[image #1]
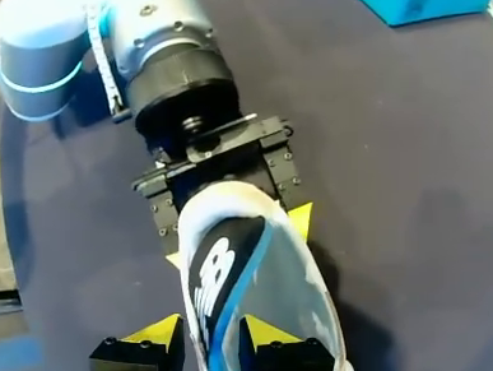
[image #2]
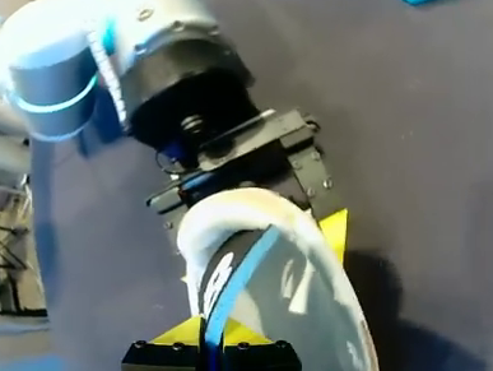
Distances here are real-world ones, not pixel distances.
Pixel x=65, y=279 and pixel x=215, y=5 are 17.3 inches apart.
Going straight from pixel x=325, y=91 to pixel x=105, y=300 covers 12.7 inches.
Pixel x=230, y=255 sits 4.2 inches from the camera.
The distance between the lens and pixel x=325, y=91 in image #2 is 9.2 inches.
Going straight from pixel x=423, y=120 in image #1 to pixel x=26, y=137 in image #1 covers 22.1 inches.
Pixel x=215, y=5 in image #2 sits 12.7 inches from the camera.
